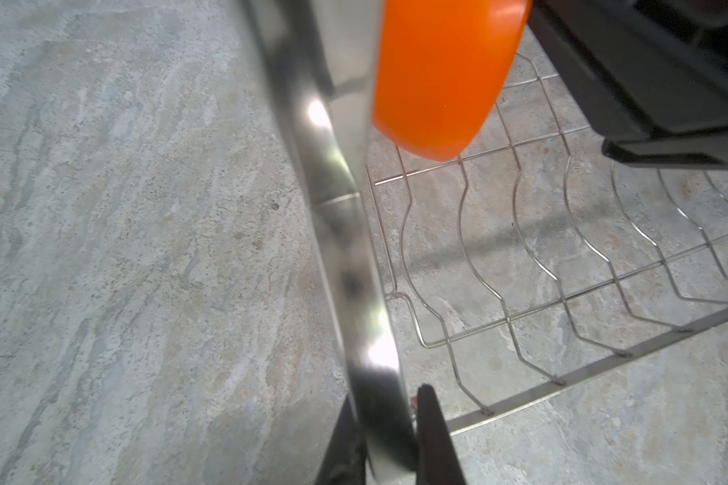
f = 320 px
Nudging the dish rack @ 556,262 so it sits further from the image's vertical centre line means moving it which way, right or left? Right
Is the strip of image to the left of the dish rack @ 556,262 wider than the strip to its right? Yes
